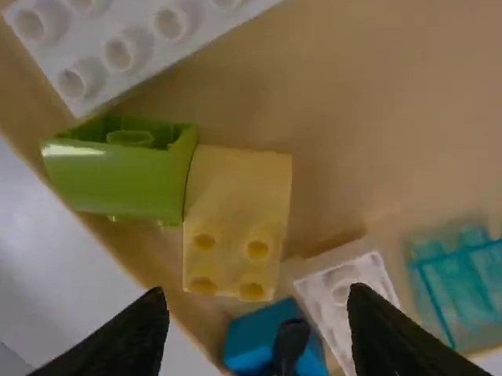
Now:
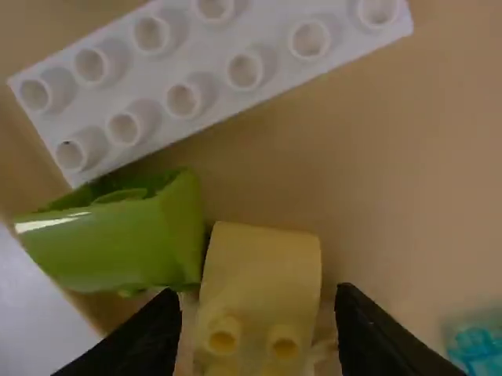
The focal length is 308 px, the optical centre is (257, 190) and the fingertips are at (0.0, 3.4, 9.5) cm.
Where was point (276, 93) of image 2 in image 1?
[258, 11]
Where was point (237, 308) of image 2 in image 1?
[216, 215]
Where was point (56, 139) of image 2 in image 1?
[56, 70]
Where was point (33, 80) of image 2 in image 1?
[27, 9]
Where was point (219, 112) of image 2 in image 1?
[205, 33]
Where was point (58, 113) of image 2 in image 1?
[56, 44]
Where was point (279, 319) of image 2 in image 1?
[253, 224]
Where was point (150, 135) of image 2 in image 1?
[143, 61]
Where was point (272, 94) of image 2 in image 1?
[254, 13]
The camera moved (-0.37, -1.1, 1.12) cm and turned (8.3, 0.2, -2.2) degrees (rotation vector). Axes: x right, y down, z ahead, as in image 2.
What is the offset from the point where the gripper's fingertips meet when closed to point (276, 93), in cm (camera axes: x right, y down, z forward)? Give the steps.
In image 1: (258, 11)
Lens distortion: small
Corrected for the turn = (258, 11) rotated by (-8.3, -0.2, 2.2) degrees = (262, 67)
Parallax in y = 67 - 93 = -26 px
Pixels from centre = 67 - 190 = -123 px
Depth = (focal length * move down - pixels from centre * move ahead) / parallax = (308 * (-1.1) - (-123) * 1.12) / (-26) = (-338.8 - (-137.76)) / (-26) = -201.04 / (-26) = 7.7 cm
Right of the camera = (x - centre x) * depth / focal length = (276 - 257) * 7.7 / 308 = 0.5 cm
Down from the camera = (y - centre y) * depth / focal length = (93 - 190) * 7.7 / 308 = -2.4 cm
From the fingertips = (right, down, depth) - fingertips = (0.5, -2.4, 7.7) - (0.0, 3.4, 9.5) = (0.5, -5.8, -1.8) cm
Would the fingertips close on that exact spot? no
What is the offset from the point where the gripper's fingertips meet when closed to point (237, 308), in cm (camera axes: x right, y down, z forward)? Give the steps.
In image 1: (216, 215)
Lens distortion: small
Corrected for the turn = (216, 215) rotated by (-8.3, -0.2, 2.2) degrees = (212, 259)
Parallax in y = 259 - 308 = -49 px
Pixels from centre = 259 - 190 = 69 px
Depth = (focal length * move down - pixels from centre * move ahead) / parallax = (308 * (-1.1) - 69 * 1.12) / (-49) = (-338.8 - 77.28) / (-49) = -416.08 / (-49) = 8.5 cm
Right of the camera = (x - centre x) * depth / focal length = (237 - 257) * 8.5 / 308 = -0.6 cm
Down from the camera = (y - centre y) * depth / focal length = (308 - 190) * 8.5 / 308 = 3.3 cm
From the fingertips = (right, down, depth) - fingertips = (-0.6, 3.3, 8.5) - (0.0, 3.4, 9.5) = (-0.6, -0.1, -1.0) cm
Would the fingertips close on that exact spot? yes
